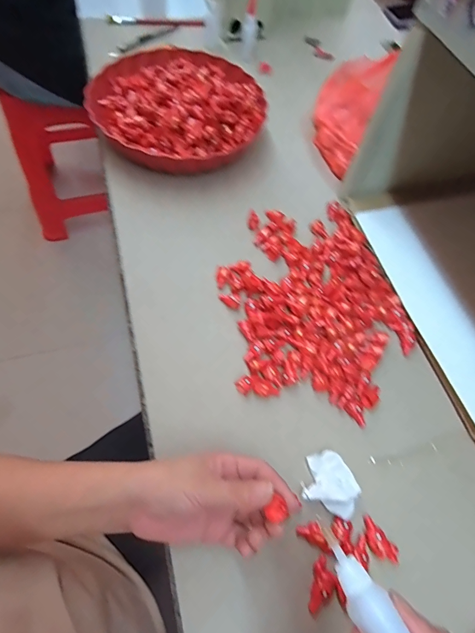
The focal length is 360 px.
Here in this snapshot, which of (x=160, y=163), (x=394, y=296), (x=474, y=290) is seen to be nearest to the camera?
(x=394, y=296)

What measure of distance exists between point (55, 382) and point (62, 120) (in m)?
0.776

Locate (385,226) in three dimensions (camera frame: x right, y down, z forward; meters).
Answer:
(0.197, -0.120, 0.478)

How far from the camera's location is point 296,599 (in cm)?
29.4

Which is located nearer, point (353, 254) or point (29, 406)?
point (353, 254)

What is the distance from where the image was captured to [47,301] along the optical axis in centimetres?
100.8

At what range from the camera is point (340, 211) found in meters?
0.489

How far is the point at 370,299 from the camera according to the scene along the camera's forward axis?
429mm

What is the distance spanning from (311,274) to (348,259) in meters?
0.052

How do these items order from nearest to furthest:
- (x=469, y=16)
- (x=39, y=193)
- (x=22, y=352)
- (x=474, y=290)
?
(x=469, y=16)
(x=474, y=290)
(x=22, y=352)
(x=39, y=193)

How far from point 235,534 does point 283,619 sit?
0.253 ft

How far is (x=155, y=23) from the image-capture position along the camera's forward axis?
709 mm

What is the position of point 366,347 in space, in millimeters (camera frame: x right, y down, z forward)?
(143, 34, 397)

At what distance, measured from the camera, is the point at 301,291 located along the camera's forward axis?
42.1 centimetres

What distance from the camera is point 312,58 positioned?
0.688m

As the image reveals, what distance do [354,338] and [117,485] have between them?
0.904 feet

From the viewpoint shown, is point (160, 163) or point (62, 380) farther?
point (62, 380)

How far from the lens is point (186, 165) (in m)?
0.476

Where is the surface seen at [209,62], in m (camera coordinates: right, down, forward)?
(-0.042, -0.391, 0.553)

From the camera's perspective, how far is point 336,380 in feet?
1.216

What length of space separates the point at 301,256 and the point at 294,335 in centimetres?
11.3

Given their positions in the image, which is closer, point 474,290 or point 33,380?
point 474,290

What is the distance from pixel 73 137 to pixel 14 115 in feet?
1.581
